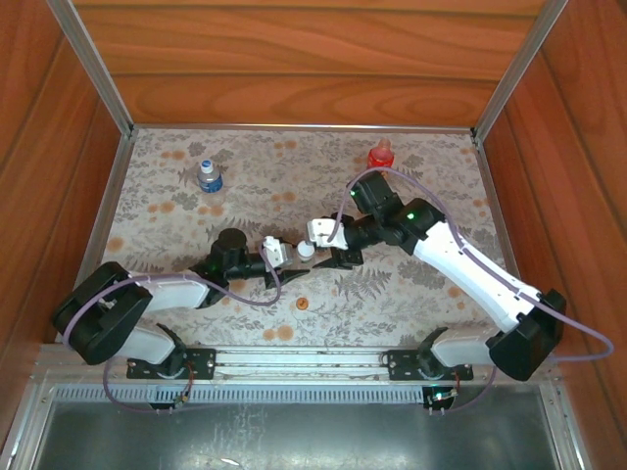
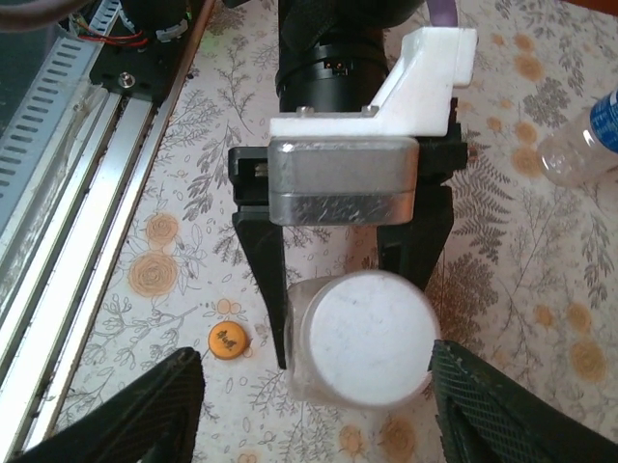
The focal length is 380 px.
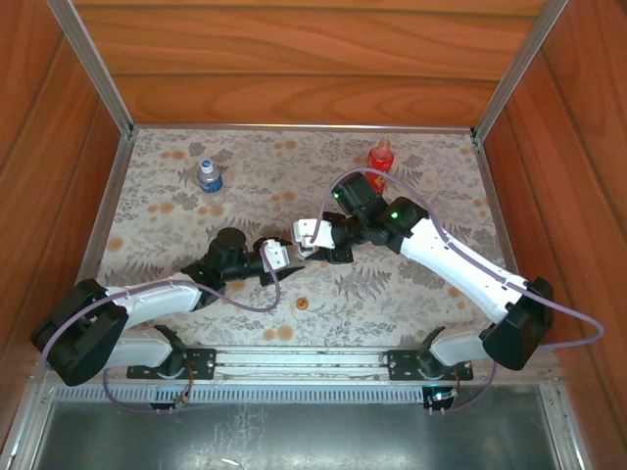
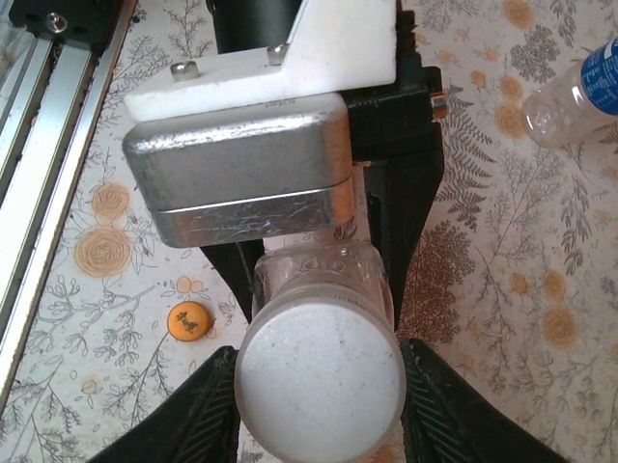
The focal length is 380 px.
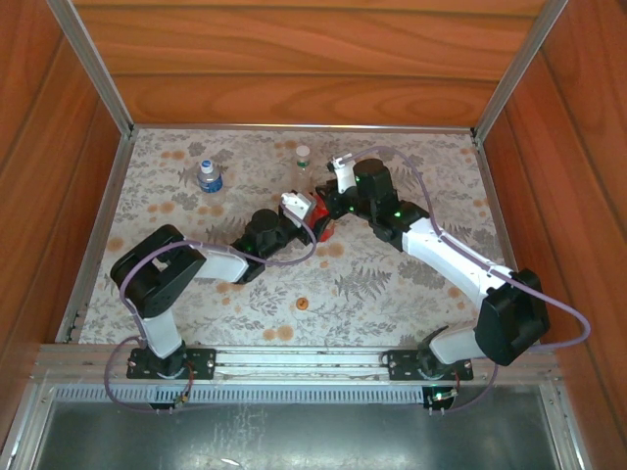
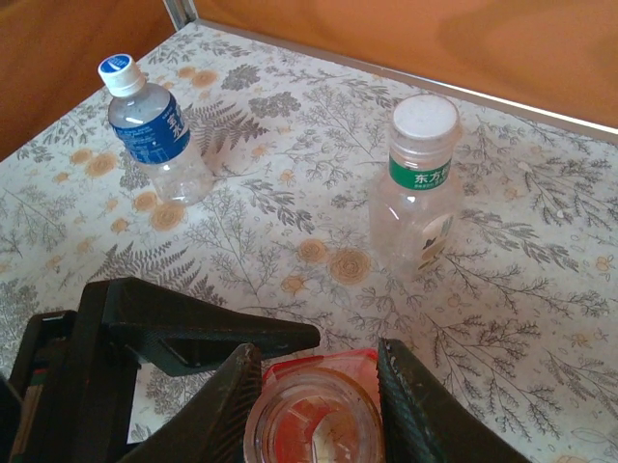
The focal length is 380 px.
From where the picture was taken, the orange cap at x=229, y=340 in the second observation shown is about 0.295 metres away.
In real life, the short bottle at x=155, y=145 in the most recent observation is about 0.161 metres long.
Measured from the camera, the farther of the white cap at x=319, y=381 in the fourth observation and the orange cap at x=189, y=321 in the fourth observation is the orange cap.
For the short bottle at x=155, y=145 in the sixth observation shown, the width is 0.059 metres.
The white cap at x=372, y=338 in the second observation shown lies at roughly 0.104 metres from the camera.
